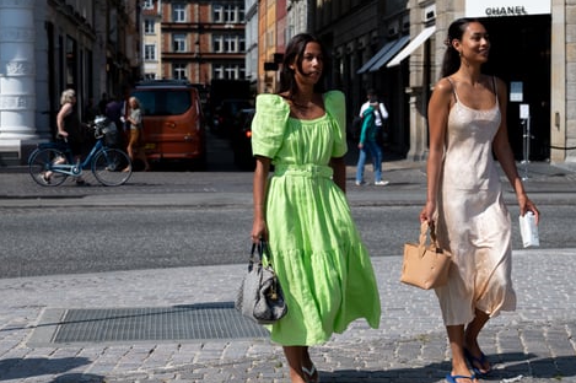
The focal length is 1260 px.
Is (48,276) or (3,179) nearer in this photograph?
(48,276)

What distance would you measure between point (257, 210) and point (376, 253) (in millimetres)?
6572

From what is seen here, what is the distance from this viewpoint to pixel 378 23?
139 feet

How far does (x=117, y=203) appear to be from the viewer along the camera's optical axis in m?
19.3

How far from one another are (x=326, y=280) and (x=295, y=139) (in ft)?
2.37

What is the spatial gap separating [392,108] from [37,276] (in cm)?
3111

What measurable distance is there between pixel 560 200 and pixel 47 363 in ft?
45.1

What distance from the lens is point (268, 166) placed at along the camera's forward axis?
21.0 ft

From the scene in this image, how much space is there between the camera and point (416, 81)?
3369 centimetres

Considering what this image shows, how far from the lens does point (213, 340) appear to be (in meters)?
7.67

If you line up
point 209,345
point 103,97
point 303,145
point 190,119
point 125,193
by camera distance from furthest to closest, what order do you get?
point 103,97 → point 190,119 → point 125,193 → point 209,345 → point 303,145

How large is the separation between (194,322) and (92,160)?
15659 mm

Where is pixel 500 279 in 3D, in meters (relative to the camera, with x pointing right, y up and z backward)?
(1.10, -0.45, -6.48)

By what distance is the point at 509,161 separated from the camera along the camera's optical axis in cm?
679

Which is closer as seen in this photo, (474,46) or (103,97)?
(474,46)

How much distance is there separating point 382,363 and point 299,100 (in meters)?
1.59

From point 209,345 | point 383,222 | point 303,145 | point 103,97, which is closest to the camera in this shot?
point 303,145

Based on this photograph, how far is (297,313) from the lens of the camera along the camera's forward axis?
6173mm

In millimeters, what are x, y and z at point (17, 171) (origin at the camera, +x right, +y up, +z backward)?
(-5778, 433, -27475)

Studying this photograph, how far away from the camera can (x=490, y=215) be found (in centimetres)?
656

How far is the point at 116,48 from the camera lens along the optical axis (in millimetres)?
72361

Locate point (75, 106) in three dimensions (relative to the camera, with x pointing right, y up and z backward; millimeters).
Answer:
(-4091, 1646, -24687)
